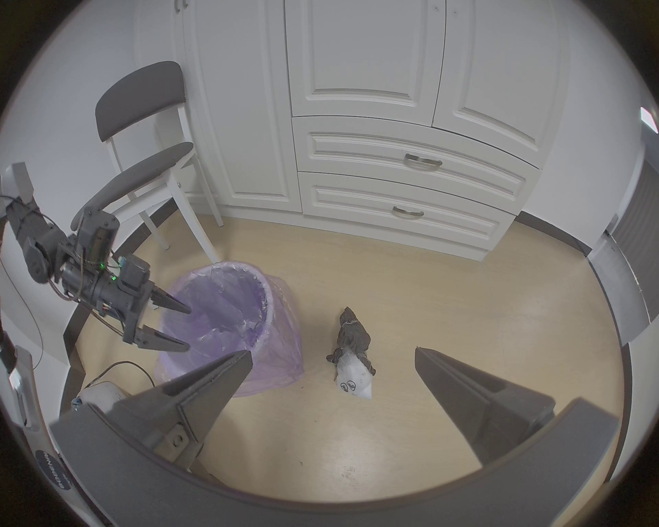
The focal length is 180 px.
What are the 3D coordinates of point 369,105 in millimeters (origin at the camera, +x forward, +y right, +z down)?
(369, 106, -418)

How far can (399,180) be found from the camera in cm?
50.8

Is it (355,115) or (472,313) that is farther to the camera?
(472,313)

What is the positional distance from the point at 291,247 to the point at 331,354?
0.44 meters

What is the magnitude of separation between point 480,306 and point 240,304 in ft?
2.49

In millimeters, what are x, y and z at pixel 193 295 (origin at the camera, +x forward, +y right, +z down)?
(315, -287, 67)

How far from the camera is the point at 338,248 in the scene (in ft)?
2.29

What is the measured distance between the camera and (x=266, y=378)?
0.26 m

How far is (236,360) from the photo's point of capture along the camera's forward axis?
0.239 feet

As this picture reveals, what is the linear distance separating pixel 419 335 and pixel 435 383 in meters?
0.48

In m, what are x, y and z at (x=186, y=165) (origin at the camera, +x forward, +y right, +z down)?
(0.542, -0.580, -0.401)

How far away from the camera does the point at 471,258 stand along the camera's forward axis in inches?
25.17

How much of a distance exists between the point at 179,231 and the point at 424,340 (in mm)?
1249

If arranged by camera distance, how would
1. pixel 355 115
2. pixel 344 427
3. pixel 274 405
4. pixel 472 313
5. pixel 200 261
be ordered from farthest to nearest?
pixel 200 261 → pixel 472 313 → pixel 355 115 → pixel 274 405 → pixel 344 427

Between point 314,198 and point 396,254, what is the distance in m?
0.38

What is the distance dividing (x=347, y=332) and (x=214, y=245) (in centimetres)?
71.6

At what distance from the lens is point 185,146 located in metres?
0.41

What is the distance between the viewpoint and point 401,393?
0.37 meters

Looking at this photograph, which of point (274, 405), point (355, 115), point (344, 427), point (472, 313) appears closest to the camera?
point (344, 427)

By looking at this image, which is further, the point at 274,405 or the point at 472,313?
the point at 472,313

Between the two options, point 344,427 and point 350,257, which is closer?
point 344,427

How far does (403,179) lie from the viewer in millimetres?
500

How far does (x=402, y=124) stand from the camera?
38.0 centimetres
